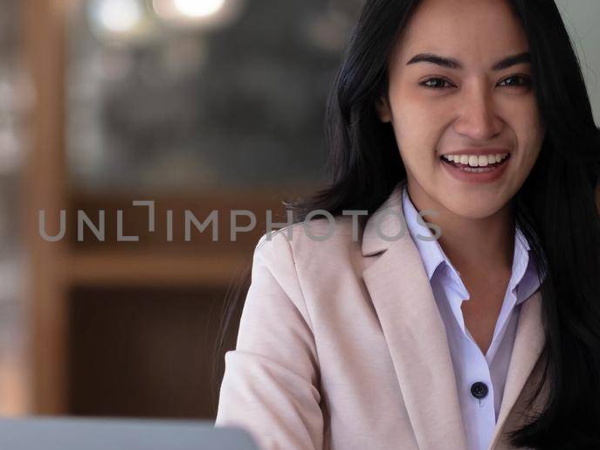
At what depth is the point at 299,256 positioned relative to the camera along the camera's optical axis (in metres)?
1.49

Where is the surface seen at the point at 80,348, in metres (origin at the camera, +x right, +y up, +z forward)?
(-0.49, -0.27, 3.22)

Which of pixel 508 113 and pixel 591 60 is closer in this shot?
pixel 508 113

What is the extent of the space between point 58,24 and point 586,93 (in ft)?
5.96

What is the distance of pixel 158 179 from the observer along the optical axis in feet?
20.4

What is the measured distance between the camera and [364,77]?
151 cm

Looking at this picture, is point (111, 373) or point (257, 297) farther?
point (111, 373)

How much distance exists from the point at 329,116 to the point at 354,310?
24 centimetres

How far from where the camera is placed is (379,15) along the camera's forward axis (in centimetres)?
150

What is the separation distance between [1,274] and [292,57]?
195 cm

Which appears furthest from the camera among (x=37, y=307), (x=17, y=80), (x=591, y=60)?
(x=591, y=60)

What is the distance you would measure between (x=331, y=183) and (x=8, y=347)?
3.45 meters

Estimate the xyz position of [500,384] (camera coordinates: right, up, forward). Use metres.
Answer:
(0.20, -0.16, 1.49)

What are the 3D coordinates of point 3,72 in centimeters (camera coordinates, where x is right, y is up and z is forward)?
(-107, 55, 522)

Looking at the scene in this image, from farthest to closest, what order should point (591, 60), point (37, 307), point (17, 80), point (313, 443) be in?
point (591, 60), point (17, 80), point (37, 307), point (313, 443)

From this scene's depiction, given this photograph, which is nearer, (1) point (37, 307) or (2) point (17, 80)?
(1) point (37, 307)

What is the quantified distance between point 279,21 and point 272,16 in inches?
1.5

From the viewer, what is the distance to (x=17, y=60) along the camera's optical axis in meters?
5.24

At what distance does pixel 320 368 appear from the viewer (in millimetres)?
1463

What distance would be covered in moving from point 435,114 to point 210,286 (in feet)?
5.69

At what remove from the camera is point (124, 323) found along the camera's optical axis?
127 inches

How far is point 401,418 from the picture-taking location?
1435 mm

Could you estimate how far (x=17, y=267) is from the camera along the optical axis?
16.9 ft
